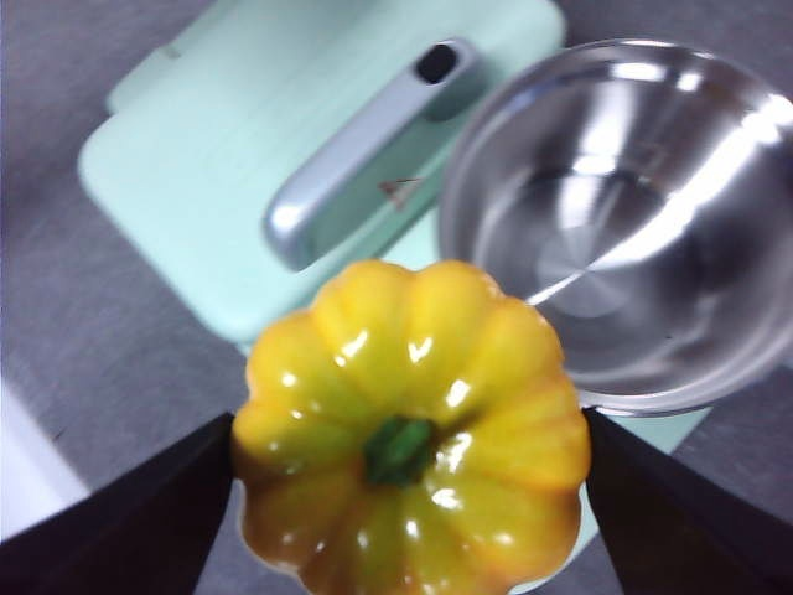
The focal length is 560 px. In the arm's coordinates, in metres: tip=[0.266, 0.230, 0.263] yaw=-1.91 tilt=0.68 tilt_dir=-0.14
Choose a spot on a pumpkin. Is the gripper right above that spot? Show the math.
Pumpkin: at (414, 427)
Where the gripper would land: (410, 430)
Offset right in the image ≈ 0.004 m
Offset up in the image ≈ -0.001 m
Image right, in the arm's axes = (cos(yaw), sin(yaw)) = (cos(-1.91), sin(-1.91)) = (-0.333, -0.943)
Image up, in the arm's axes = (-sin(yaw), cos(yaw)) = (0.943, -0.333)
Move = offset right × image right + offset up × image up = 0.004 × (-0.333, -0.943) + (-0.001) × (0.943, -0.333) = (-0.002, -0.003) m
New position = tip + move = (0.266, 0.230) + (-0.002, -0.003) = (0.264, 0.227) m
Distance to move = √((-0.002)² + (-0.003)²) = 0.004 m
Lined up (within 0.02 m)? 0.004 < 0.02, so yes
